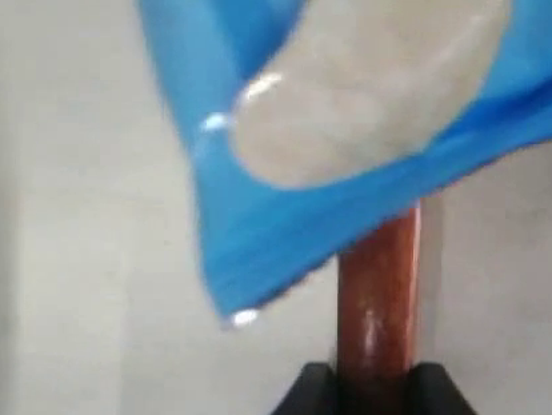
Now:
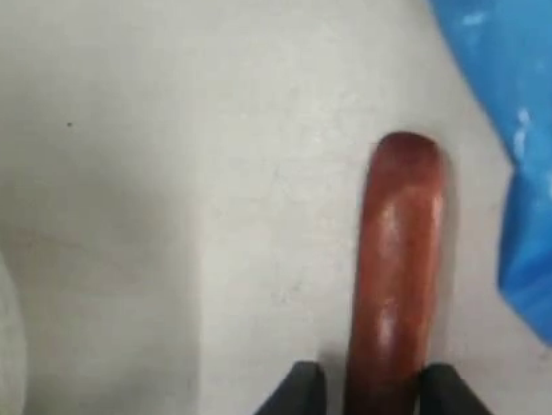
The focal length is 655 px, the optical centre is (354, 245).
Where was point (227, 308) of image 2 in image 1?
[45, 286]
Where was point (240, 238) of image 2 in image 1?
[60, 220]
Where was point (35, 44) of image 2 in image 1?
out of view
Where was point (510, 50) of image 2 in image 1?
[192, 63]
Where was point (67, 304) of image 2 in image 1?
out of view
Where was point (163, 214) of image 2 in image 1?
out of view
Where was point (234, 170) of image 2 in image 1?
[56, 155]
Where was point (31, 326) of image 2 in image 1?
out of view
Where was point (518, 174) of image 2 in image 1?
[195, 171]
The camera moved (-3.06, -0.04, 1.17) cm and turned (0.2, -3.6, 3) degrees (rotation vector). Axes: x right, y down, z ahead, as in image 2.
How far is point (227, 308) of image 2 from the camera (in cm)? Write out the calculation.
Match in image 1: (45, 286)
Lens distortion: small
Corrected for the turn = (45, 286) rotated by (-0.2, 3.6, -3) degrees = (96, 302)
Shift in x = 96 - 227 = -131 px
Pixels from centre = 96 - 354 = -258 px
Depth = (focal length · move right - pixels from centre · move ahead) / shift = (655 · (-3.06) - (-258) · 1.17) / (-131) = (-2004.3 - (-301.86)) / (-131) = -1702.44 / (-131) = 13.0 cm
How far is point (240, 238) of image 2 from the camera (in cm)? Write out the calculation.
Match in image 1: (60, 220)
Lens distortion: small
Corrected for the turn = (60, 220) rotated by (-0.2, 3.6, -3) degrees = (107, 237)
Shift in x = 107 - 240 = -133 px
Pixels from centre = 107 - 354 = -247 px
Depth = (focal length · move right - pixels from centre · move ahead) / shift = (655 · (-3.06) - (-247) · 1.17) / (-133) = (-2004.3 - (-288.99)) / (-133) = -1715.31 / (-133) = 12.9 cm
